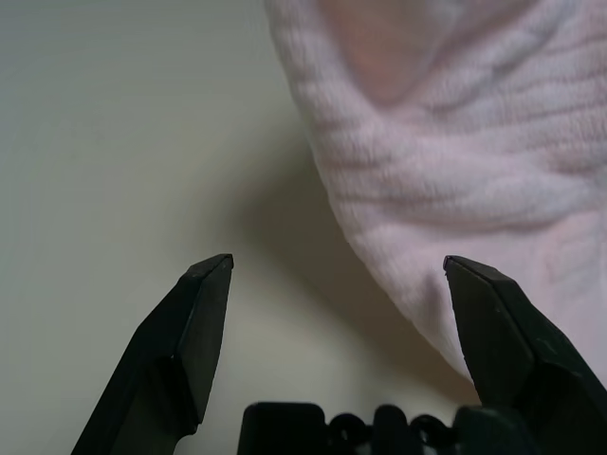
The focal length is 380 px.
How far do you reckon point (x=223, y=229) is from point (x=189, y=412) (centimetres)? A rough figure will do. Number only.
15
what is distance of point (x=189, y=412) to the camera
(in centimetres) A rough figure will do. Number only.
8
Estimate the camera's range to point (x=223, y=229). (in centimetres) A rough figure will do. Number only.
22
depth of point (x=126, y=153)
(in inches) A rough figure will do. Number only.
11
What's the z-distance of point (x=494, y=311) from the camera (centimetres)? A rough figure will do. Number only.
9
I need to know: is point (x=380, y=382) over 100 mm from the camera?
yep
